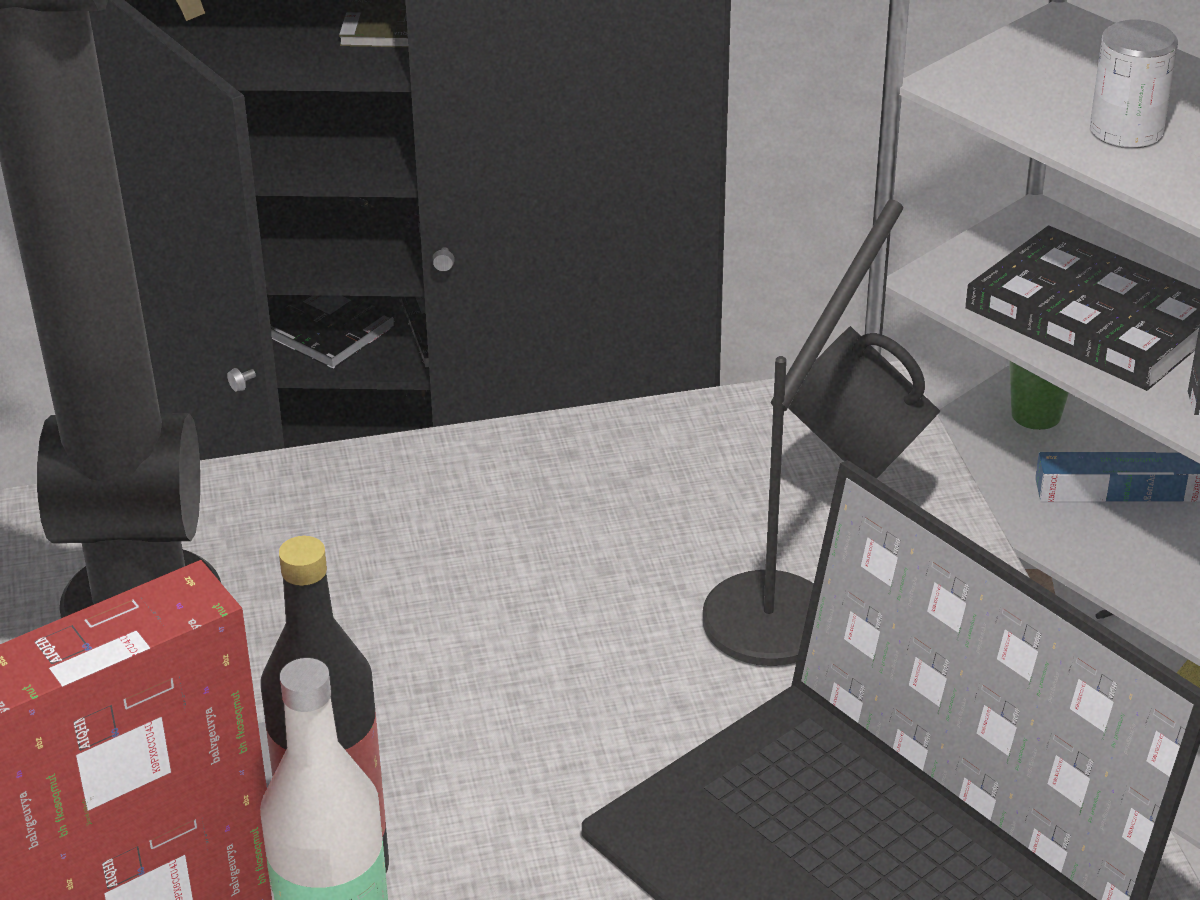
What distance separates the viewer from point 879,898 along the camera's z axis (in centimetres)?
168.1

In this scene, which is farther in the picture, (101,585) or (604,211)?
(604,211)

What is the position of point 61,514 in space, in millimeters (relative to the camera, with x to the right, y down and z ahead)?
(-409, 49, 1795)

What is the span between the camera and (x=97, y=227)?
1638 millimetres

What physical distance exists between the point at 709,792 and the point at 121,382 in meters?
0.53

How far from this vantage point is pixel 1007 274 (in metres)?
2.60

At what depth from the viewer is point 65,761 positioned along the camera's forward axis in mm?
1470

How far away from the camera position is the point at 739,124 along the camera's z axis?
3.92 m

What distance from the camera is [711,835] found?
1.73m

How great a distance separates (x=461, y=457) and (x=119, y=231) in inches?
20.34

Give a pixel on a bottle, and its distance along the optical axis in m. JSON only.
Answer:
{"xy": [320, 803], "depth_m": 1.484}

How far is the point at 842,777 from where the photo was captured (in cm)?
177.4

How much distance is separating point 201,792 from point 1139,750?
63.0cm

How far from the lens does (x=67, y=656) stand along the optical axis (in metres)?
1.46

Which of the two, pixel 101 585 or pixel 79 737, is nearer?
pixel 79 737

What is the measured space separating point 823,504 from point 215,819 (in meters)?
0.68

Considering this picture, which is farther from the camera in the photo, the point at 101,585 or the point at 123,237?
the point at 101,585

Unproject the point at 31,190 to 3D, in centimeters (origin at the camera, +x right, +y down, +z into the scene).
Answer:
(-38.6, -17.6, 160.6)
